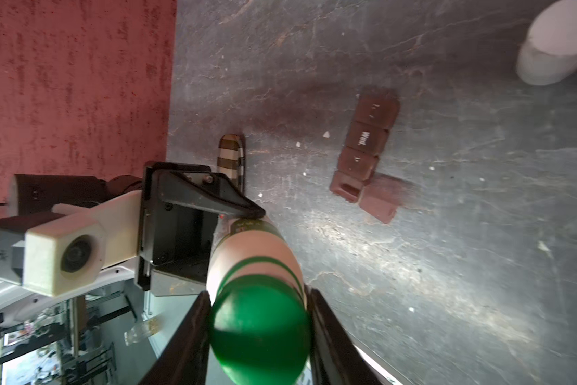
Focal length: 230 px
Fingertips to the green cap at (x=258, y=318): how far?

The fingertips are 1.8 cm from the green cap at (x=258, y=318).

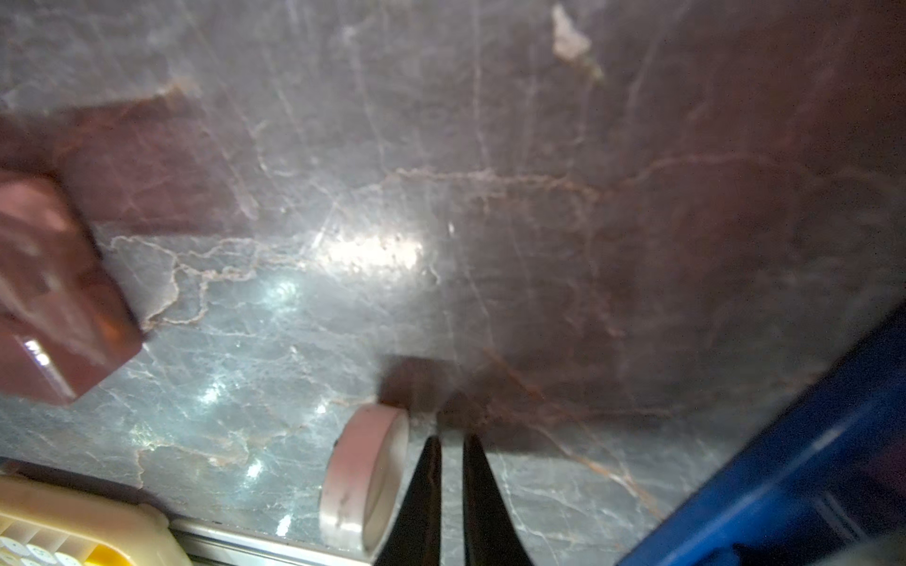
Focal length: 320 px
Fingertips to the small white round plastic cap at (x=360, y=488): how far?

The fingertips are 2.7 cm from the small white round plastic cap at (x=360, y=488).

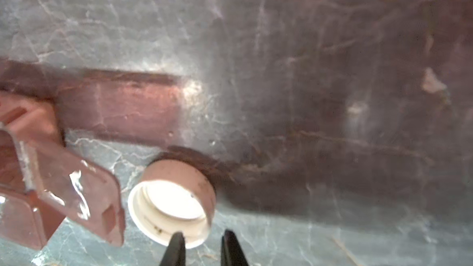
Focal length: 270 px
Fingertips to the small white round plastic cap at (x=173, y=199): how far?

The fingertips are 1.9 cm from the small white round plastic cap at (x=173, y=199).

